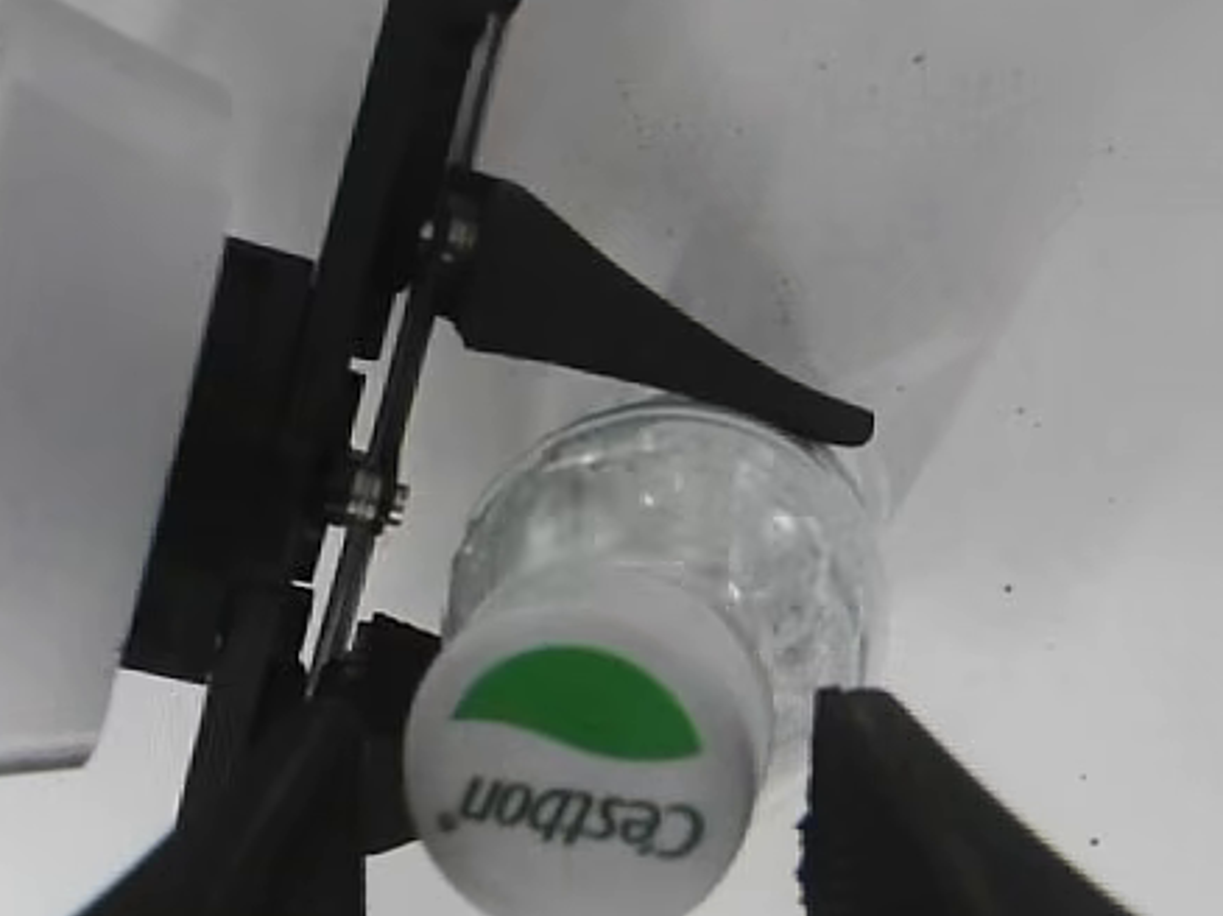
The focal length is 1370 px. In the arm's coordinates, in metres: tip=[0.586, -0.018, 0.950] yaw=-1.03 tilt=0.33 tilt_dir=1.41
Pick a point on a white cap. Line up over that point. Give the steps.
White cap: at (590, 752)
Where the gripper would land: (601, 775)
Error right in the image ≈ 0.000 m
Error up in the image ≈ 0.002 m
Image right, in the arm's axes = (cos(yaw), sin(yaw)) = (cos(-1.03), sin(-1.03)) = (0.515, -0.857)
Image up, in the arm's axes = (-sin(yaw), cos(yaw)) = (0.857, 0.515)
Move = error right · image right + error up · image up = 0.000 · (0.515, -0.857) + 0.002 · (0.857, 0.515) = (0.002, 0.001) m
Target = tip + move = (0.586, -0.018) + (0.002, 0.001) = (0.588, -0.017) m
Length of the move = √(0.002² + 0.001²) = 0.002 m
Lined up to begin with (within 0.02 m)? 0.002 < 0.02, so yes
